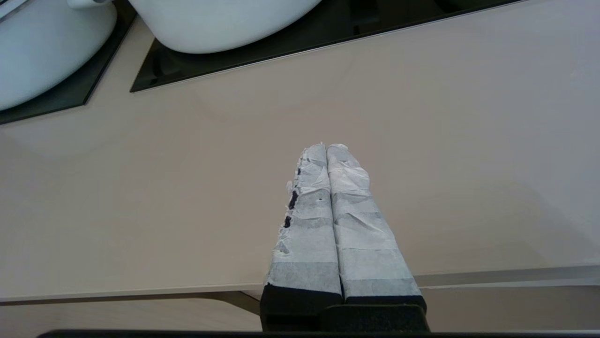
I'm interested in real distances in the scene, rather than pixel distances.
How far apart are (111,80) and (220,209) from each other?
0.345 metres

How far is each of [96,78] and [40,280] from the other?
32.0cm

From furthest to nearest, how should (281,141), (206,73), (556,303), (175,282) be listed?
(206,73), (281,141), (175,282), (556,303)

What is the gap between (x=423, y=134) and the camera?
26.6cm

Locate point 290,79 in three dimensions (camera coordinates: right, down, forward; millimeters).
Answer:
(-11, -109, 356)

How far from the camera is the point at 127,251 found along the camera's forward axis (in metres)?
0.275

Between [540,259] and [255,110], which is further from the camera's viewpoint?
[255,110]

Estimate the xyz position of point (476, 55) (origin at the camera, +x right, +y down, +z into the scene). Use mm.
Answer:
(177, -118, 304)

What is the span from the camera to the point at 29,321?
293 millimetres

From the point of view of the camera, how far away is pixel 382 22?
37.2 centimetres

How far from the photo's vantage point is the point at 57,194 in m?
0.346

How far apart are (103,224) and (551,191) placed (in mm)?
385

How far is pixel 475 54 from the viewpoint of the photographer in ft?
1.003

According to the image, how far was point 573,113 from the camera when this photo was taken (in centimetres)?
24.2

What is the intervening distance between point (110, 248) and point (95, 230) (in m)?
0.034

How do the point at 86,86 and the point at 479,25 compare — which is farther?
the point at 86,86

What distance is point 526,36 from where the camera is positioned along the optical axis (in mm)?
303

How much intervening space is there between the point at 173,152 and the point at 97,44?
0.308m

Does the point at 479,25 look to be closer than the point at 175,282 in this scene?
No

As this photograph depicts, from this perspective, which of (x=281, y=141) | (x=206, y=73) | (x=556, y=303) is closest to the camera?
(x=556, y=303)

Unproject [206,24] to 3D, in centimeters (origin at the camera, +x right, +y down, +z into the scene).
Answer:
(-11.6, -18.4, 37.5)

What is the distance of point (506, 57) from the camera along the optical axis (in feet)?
0.962

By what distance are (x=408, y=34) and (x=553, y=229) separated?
25.1cm
